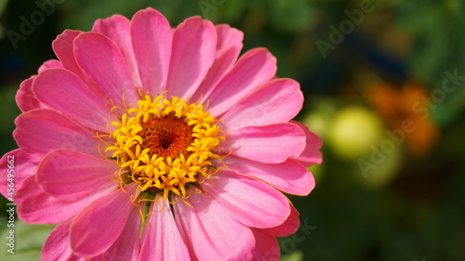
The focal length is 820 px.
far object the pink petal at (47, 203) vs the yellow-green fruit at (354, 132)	yellow-green fruit
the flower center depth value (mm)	223
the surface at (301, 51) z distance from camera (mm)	387
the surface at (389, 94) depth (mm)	386
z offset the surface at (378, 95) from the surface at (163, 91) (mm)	156
